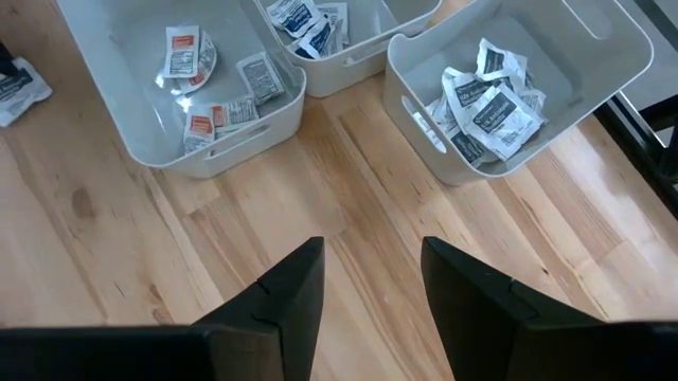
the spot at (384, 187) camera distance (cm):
32.7
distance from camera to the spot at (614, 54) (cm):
30.2
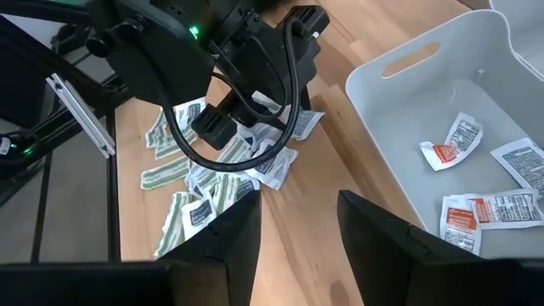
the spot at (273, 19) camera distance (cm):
45.4
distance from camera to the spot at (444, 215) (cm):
24.1
